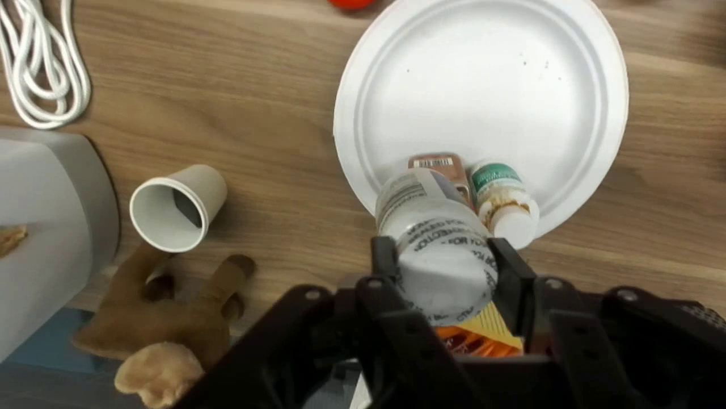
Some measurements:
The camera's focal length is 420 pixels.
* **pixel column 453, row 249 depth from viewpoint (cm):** 15.7
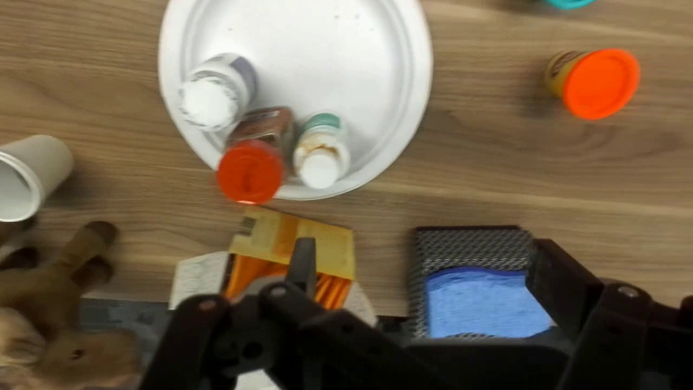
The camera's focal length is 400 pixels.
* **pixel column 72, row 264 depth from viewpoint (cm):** 35.7
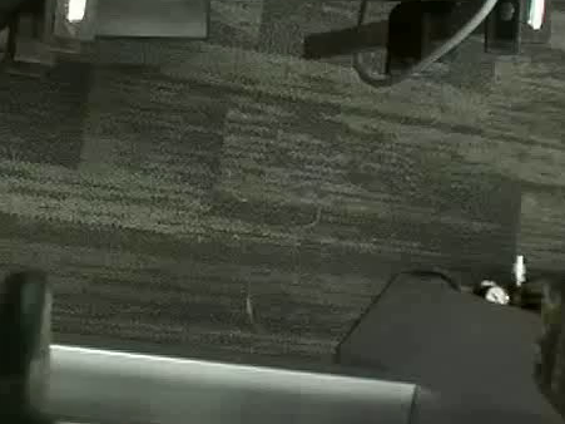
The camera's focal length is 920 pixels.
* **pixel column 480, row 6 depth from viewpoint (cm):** 52.6
